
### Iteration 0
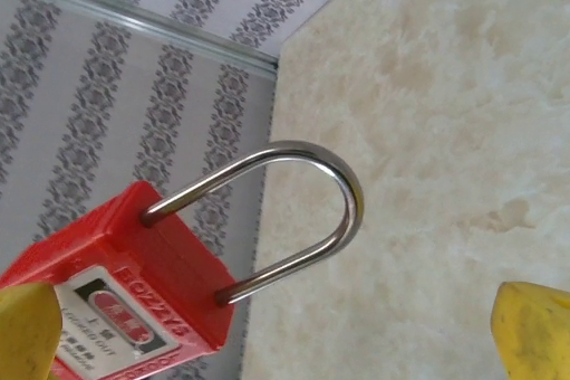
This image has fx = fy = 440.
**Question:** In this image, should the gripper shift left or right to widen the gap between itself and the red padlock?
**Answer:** right

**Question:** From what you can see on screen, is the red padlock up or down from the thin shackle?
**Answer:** down

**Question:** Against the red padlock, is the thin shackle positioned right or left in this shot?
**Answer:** right


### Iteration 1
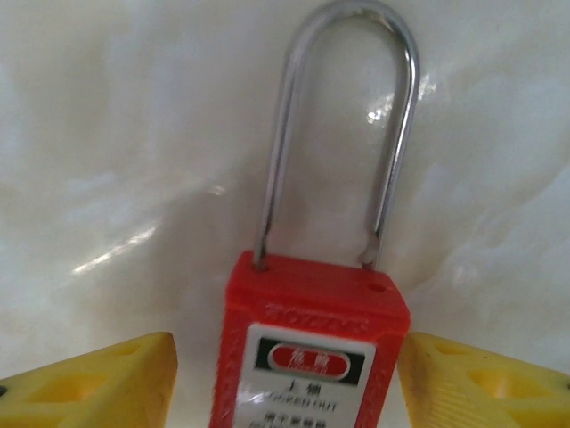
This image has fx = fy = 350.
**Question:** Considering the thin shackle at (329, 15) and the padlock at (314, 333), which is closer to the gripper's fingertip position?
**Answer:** padlock

